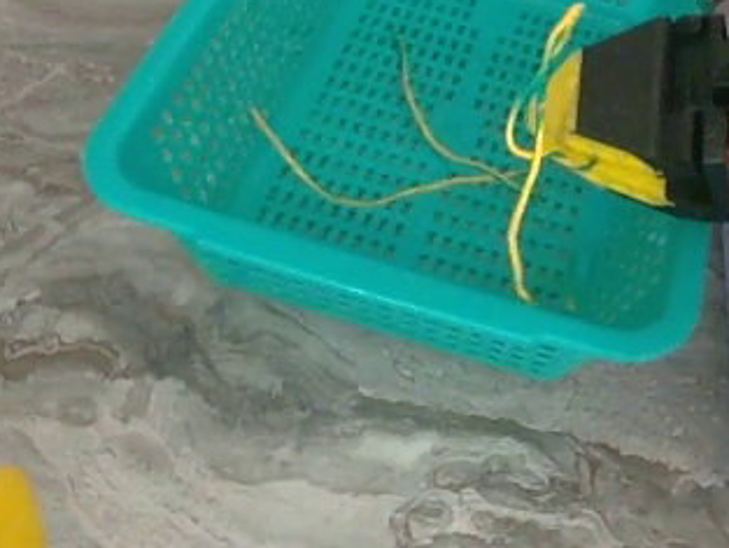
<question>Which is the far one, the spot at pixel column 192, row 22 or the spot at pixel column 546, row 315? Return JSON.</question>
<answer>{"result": "spot at pixel column 192, row 22"}</answer>
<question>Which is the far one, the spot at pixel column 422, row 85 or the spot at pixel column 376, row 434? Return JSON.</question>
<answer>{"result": "spot at pixel column 422, row 85"}</answer>
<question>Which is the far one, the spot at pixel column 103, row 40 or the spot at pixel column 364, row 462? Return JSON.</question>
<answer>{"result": "spot at pixel column 103, row 40"}</answer>
